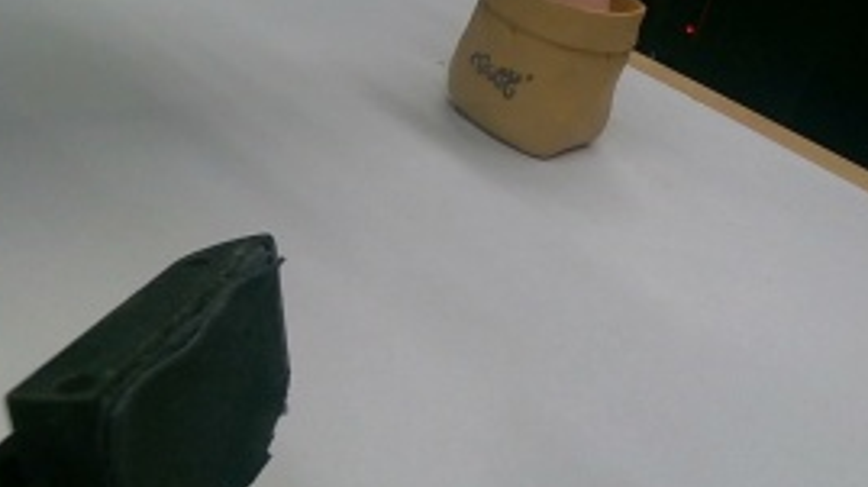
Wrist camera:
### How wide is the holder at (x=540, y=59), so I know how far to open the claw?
About 0.075 m across.

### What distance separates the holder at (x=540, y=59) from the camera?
Maybe 0.318 m.

